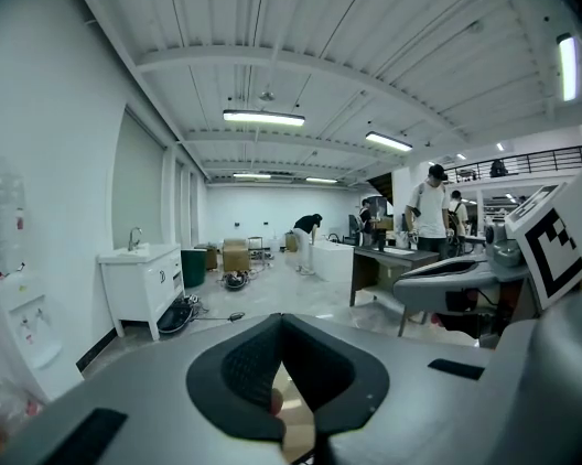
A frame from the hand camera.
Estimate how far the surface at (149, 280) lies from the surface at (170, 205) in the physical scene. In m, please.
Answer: ~2.05 meters.
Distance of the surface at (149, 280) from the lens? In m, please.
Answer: ~1.17 meters.
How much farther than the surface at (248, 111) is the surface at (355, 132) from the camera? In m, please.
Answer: ~1.20 meters.
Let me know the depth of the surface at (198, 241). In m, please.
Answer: ~4.41 meters.
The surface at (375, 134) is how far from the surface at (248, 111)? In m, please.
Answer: ~2.26 meters.
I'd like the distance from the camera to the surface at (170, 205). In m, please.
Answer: ~2.68 meters.
